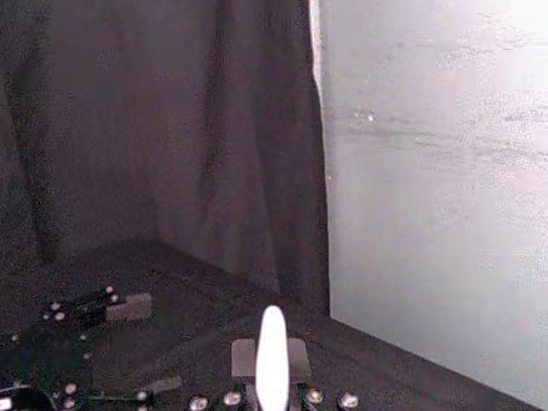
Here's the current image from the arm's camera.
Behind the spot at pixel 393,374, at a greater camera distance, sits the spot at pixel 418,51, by 26 cm.
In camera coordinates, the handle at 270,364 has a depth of 14 cm.
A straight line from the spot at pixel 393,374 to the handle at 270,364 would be 35 cm long.
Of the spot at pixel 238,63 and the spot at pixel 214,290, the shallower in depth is the spot at pixel 214,290.
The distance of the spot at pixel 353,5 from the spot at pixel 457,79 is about 21 cm.
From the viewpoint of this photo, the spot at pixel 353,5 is 78 cm away.
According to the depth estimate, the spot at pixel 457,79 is 70 cm from the camera.
